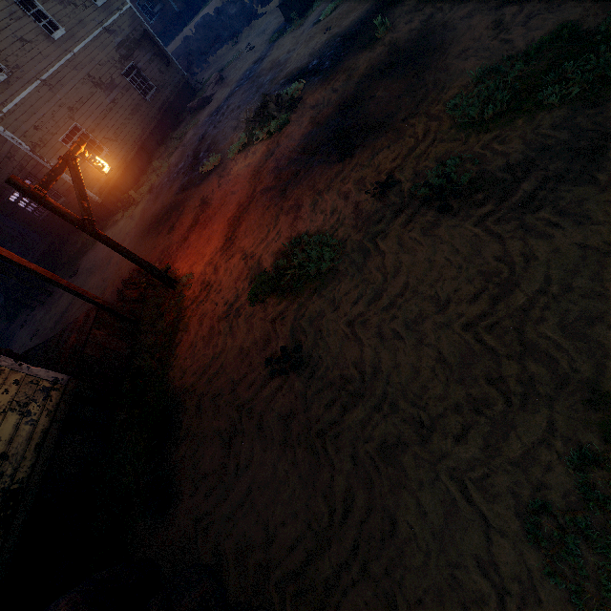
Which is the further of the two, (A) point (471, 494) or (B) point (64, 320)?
(B) point (64, 320)

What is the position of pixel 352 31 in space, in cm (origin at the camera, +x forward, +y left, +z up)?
(951, -147, 851)

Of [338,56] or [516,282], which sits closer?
[516,282]

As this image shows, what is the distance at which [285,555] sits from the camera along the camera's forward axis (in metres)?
3.02

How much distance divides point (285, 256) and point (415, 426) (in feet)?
11.9

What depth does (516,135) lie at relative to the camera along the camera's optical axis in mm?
4062

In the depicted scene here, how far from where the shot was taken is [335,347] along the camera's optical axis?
396 cm

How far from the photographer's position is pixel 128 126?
16.1 m

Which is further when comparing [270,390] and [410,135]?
[410,135]

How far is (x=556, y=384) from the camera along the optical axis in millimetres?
2555

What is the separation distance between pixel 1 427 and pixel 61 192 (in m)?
13.6

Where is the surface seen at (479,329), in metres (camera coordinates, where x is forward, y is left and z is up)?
(3.07, -1.75, -0.24)

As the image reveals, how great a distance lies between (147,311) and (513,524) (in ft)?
25.2

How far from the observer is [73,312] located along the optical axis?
35.7 feet

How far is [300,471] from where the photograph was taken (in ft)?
11.1

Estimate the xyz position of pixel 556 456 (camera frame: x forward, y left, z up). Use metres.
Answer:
(2.32, -1.90, -1.15)

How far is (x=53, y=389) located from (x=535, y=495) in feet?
22.2

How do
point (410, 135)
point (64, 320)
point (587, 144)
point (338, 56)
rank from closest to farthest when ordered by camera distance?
1. point (587, 144)
2. point (410, 135)
3. point (338, 56)
4. point (64, 320)

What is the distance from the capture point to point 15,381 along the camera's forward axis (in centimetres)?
487

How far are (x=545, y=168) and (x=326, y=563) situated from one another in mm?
4836

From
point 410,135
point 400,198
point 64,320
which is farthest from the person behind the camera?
point 64,320

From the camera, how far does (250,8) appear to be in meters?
21.2

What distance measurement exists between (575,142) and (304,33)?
13254mm
